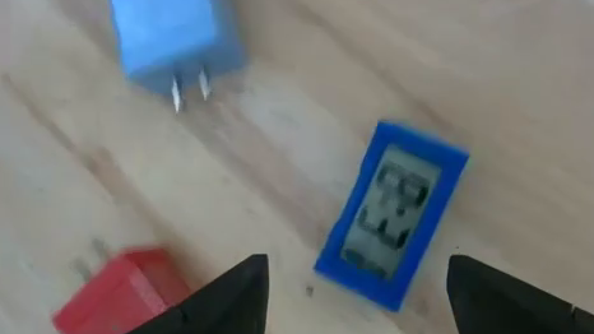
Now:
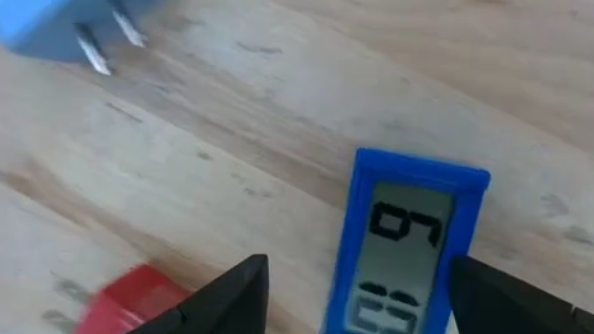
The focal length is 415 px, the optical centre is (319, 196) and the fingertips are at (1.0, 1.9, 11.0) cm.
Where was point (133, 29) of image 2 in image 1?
[206, 85]
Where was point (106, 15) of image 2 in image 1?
[195, 72]
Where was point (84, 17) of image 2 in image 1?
[182, 70]
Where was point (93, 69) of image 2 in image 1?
[173, 103]
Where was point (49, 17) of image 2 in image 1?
[161, 65]
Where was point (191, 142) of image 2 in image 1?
[219, 167]
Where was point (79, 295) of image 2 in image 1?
[102, 251]
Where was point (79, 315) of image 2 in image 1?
[98, 267]
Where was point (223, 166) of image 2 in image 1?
[237, 191]
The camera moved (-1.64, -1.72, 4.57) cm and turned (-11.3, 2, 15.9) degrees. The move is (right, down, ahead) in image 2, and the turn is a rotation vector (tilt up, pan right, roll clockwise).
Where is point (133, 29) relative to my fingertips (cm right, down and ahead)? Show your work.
Same point in image 1: (206, 85)
Lens distortion: small
Corrected for the turn = (206, 85) rotated by (11.3, -2, -15.9) degrees = (142, 32)
Parallax in x = 142 - 133 = 9 px, too small to triangulate
Estimated depth ≈ 11.9 cm
Right of the camera = (x - centre x) * depth / focal length = (133 - 319) * 11.9 / 415 = -5.3 cm
Down from the camera = (y - centre y) * depth / focal length = (29 - 196) * 11.9 / 415 = -4.8 cm
Offset = (right, down, depth) - fingertips = (-5.3, -4.8, 11.9) - (1.0, 1.9, 11.0) = (-6.3, -6.7, 0.9) cm
Would closing now pinch that exact spot? no
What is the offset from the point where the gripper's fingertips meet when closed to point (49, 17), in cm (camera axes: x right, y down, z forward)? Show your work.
Same point in image 1: (161, 65)
Lens distortion: small
Corrected for the turn = (161, 65) rotated by (11.3, -2, -15.9) degrees = (87, 23)
Parallax in x = 87 - 49 = 38 px
Pixels from centre = 87 - 319 = -232 px
Depth = (focal length * move right - pixels from centre * move ahead) / parallax = (415 * (-1.64) - (-232) * 4.57) / 38 = (-680.6 - (-1060.24)) / 38 = 379.64 / 38 = 10.0 cm
Right of the camera ≈ -6.6 cm
Down from the camera ≈ -4.4 cm
Offset = (right, down, depth) - fingertips = (-6.6, -4.4, 10.0) - (1.0, 1.9, 11.0) = (-7.6, -6.3, -1.0) cm
Would closing now pinch that exact spot? no
